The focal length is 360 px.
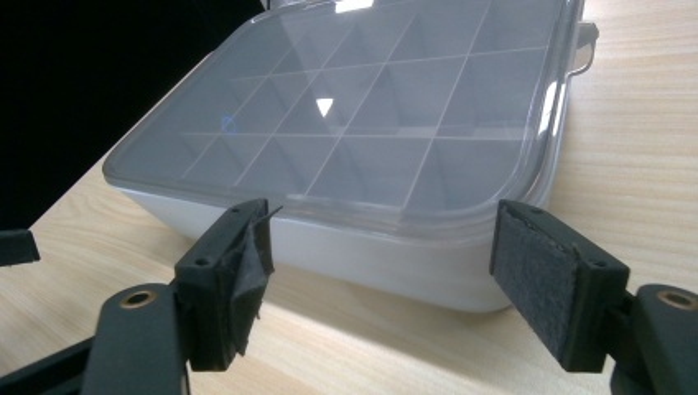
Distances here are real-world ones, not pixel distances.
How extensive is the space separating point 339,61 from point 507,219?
0.22 metres

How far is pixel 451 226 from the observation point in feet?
0.45

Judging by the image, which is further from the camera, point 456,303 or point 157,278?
point 157,278

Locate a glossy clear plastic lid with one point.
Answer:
[354,116]

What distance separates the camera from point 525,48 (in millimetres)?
210

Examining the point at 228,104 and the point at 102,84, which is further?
the point at 102,84

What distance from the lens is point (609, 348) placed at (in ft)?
0.22

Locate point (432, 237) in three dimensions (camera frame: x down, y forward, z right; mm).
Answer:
(16, 143, 33)

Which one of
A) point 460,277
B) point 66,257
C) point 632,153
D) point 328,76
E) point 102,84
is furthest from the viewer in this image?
point 102,84

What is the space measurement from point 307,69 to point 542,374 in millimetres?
255

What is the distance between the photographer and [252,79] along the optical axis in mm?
308

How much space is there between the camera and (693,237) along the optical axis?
179mm

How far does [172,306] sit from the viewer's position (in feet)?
0.20

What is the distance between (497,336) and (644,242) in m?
0.09

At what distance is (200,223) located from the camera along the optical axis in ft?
0.81

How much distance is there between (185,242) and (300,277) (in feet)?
0.44

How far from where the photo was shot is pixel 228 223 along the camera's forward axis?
0.279ft

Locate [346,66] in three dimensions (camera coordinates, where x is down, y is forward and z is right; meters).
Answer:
(-0.099, 0.272, -0.001)
